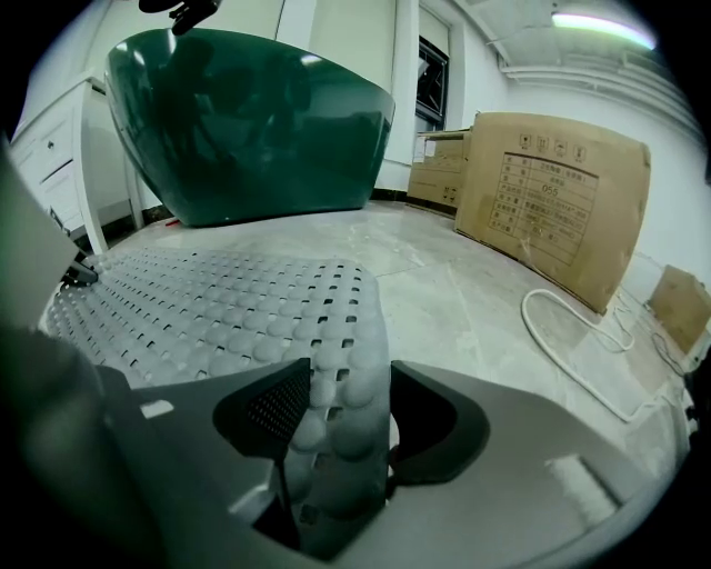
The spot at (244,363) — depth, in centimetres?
11.2
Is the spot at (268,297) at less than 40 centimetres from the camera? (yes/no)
Yes
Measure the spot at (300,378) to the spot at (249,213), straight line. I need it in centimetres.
54.8
